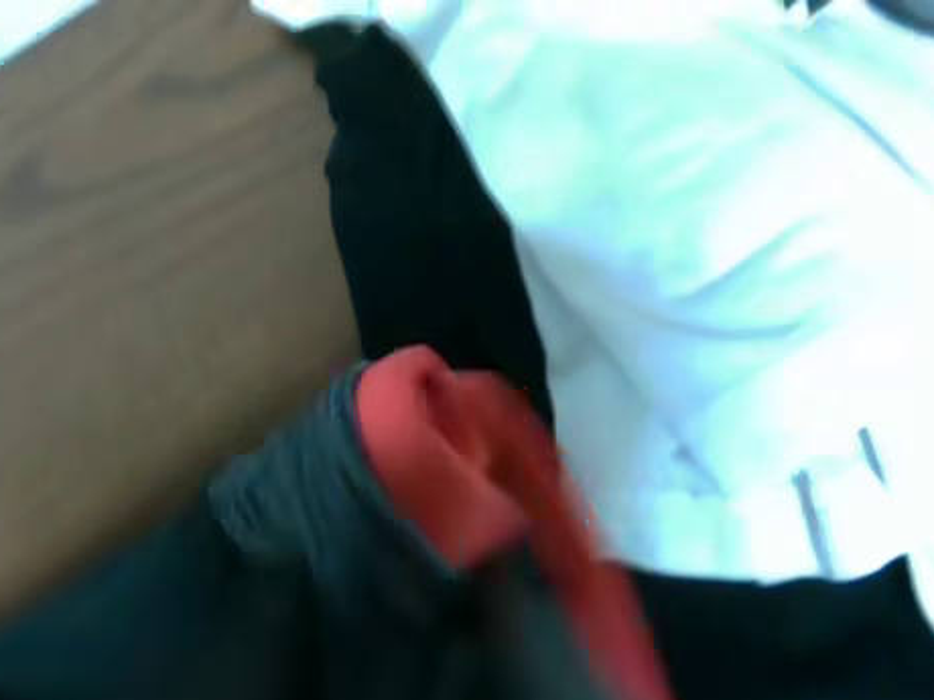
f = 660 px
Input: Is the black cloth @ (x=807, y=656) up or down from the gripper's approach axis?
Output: down
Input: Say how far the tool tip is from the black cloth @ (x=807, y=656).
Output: approx. 11.3 cm
